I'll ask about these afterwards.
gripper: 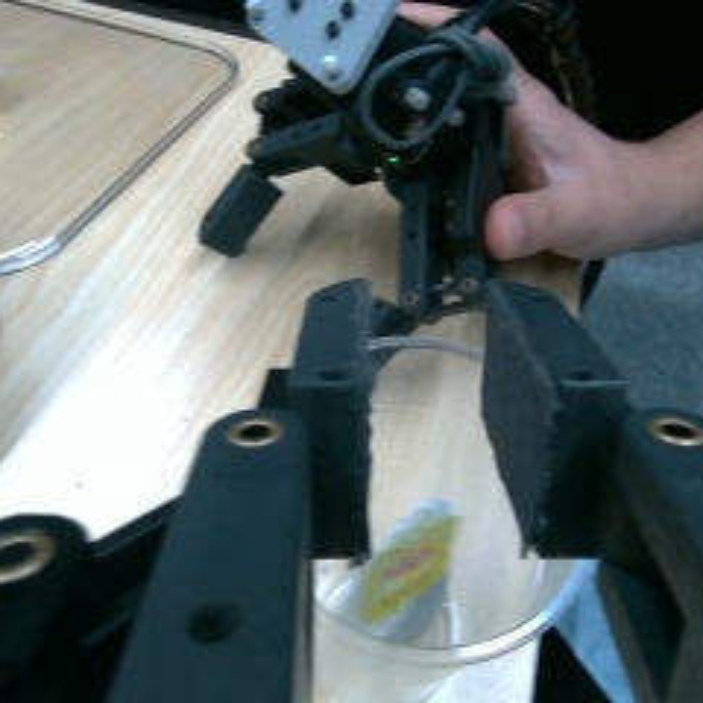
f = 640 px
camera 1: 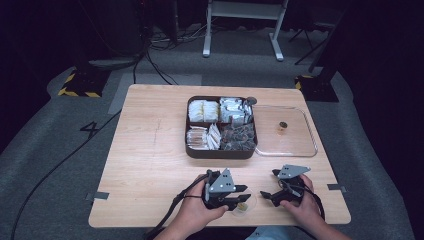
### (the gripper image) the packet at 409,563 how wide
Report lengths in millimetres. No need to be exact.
27mm

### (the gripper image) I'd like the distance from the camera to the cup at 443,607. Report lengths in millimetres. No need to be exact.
199mm

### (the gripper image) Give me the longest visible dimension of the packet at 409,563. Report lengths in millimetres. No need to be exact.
50mm

